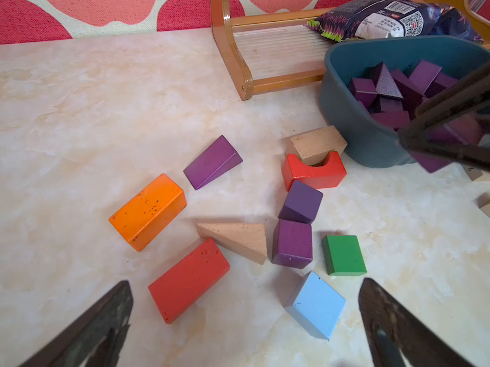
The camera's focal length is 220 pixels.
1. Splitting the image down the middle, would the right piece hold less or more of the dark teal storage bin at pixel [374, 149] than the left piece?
more
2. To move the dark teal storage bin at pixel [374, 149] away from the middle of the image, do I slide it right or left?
right
